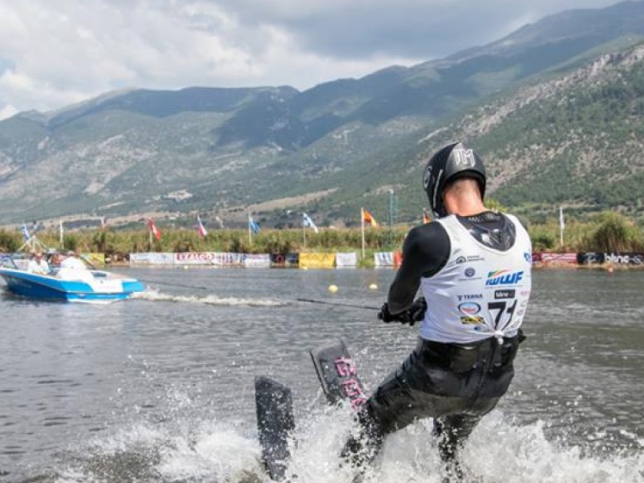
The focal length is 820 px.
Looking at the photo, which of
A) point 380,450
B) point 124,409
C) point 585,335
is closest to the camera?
point 380,450

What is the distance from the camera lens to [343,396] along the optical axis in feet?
25.5

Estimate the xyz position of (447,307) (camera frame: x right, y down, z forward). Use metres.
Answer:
(0.85, 0.46, 5.63)

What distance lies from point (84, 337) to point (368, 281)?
35.0 m

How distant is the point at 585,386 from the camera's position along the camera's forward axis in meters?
15.9

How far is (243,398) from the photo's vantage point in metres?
14.1

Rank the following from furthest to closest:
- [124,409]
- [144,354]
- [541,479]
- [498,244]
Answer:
[144,354] → [124,409] → [541,479] → [498,244]

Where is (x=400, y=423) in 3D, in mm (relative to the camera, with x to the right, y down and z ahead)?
(604, 1400, 6291)

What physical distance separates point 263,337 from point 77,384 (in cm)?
883

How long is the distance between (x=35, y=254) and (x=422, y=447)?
41.9 metres

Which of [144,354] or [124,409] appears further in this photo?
[144,354]

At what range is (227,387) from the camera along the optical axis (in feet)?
50.1

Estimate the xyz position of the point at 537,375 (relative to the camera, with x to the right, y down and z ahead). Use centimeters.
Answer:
(448, 281, 1721)

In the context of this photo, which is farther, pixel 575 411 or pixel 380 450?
pixel 575 411

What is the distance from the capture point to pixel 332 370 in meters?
7.97

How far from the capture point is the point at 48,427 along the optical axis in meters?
11.7

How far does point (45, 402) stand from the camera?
13.7 metres

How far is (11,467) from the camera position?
374 inches

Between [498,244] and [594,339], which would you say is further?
[594,339]

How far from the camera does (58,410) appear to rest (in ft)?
42.7

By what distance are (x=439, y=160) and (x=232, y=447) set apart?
223 inches

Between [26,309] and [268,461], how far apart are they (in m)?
29.6

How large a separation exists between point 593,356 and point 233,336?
10.1 metres
